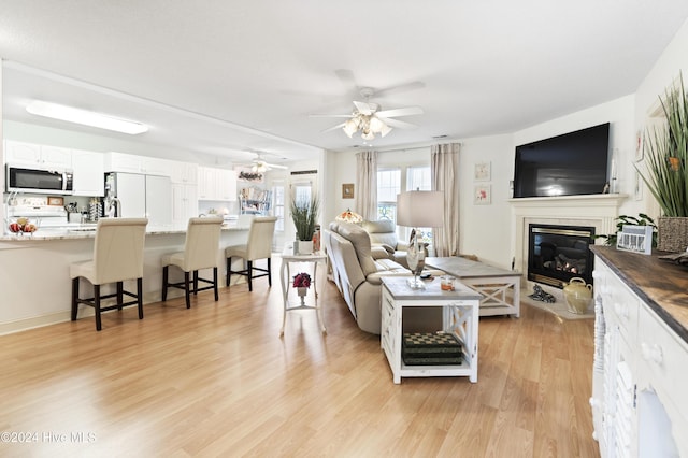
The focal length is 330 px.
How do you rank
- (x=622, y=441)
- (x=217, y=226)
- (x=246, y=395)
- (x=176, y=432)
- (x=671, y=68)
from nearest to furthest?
1. (x=622, y=441)
2. (x=176, y=432)
3. (x=246, y=395)
4. (x=671, y=68)
5. (x=217, y=226)

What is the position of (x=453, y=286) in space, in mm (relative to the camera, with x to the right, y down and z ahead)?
(788, 416, 2377)

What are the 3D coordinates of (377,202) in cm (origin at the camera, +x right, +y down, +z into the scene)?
(69, -54, 668)

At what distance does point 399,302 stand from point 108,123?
4.73m

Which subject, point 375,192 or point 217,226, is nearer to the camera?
point 217,226

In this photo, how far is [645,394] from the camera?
0.89 m

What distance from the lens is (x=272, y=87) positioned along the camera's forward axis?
339cm

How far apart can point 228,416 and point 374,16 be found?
2.59 metres

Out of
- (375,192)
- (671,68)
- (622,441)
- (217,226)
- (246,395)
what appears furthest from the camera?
(375,192)

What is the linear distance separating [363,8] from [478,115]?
9.13 feet

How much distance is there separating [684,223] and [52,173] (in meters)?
6.92

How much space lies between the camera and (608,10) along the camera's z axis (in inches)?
80.0

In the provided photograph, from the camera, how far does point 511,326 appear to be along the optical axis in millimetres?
3324

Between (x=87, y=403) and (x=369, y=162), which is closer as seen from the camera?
(x=87, y=403)

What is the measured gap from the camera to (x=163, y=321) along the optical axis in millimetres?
3287

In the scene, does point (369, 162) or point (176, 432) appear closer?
point (176, 432)

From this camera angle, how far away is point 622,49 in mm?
2541

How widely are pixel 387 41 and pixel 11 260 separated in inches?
144

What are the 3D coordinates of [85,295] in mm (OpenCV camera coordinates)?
(-2639, 675, 3357)

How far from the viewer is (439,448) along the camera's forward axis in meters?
1.59

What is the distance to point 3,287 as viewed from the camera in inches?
112

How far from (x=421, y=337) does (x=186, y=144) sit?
595 cm

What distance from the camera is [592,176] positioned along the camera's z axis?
155 inches
